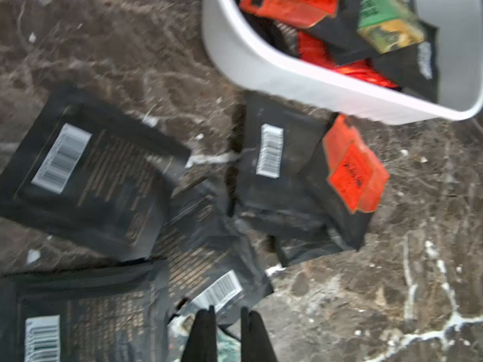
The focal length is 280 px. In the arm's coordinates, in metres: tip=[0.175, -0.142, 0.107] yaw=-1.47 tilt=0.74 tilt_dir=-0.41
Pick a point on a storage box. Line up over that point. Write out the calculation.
Storage box: pixel (276, 66)
Where the gripper would land: (177, 272)
Error right in the image ≈ 0.040 m
Error up in the image ≈ 0.111 m
Image right, in the arm's axes = (cos(yaw), sin(yaw)) = (cos(-1.47), sin(-1.47)) = (0.101, -0.995)
Image up, in the arm's axes = (-sin(yaw), cos(yaw)) = (0.995, 0.101)
Move = error right × image right + error up × image up = 0.040 × (0.101, -0.995) + 0.111 × (0.995, 0.101) = (0.114, -0.029) m
Goal = tip + move = (0.175, -0.142) + (0.114, -0.029) = (0.289, -0.171) m
Distance to move = √(0.114² + (-0.029)²) = 0.118 m
Lined up before the move (within 0.02 m)? 0.118 ≥ 0.02, so no
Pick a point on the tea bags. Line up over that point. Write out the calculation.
Tea bags: pixel (86, 177)
Where the gripper would land: (177, 272)
Error right in the image ≈ -0.056 m
Error up in the image ≈ 0.055 m
Image right, in the arm's axes = (cos(yaw), sin(yaw)) = (cos(-1.47), sin(-1.47)) = (0.101, -0.995)
Image up, in the arm's axes = (-sin(yaw), cos(yaw)) = (0.995, 0.101)
Move = error right × image right + error up × image up = -0.056 × (0.101, -0.995) + 0.055 × (0.995, 0.101) = (0.049, 0.061) m
Goal = tip + move = (0.175, -0.142) + (0.049, 0.061) = (0.224, -0.081) m
Distance to move = √(0.049² + 0.061²) = 0.078 m
Lined up before the move (within 0.02 m)? 0.078 ≥ 0.02, so no
